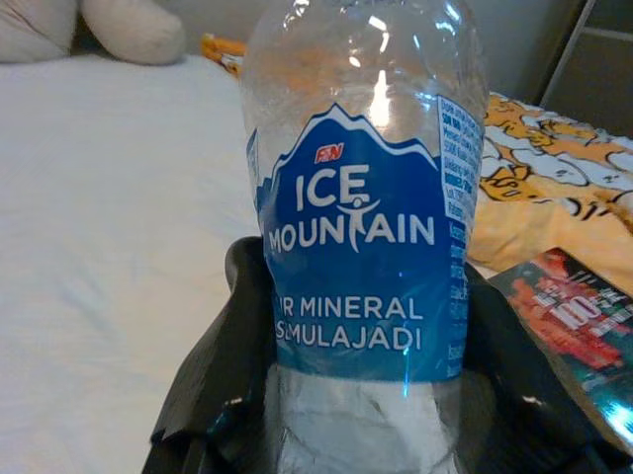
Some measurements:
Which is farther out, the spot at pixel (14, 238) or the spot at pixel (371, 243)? the spot at pixel (14, 238)
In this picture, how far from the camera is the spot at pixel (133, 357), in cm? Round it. about 27 centimeters
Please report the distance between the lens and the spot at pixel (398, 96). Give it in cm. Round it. about 7 centimeters
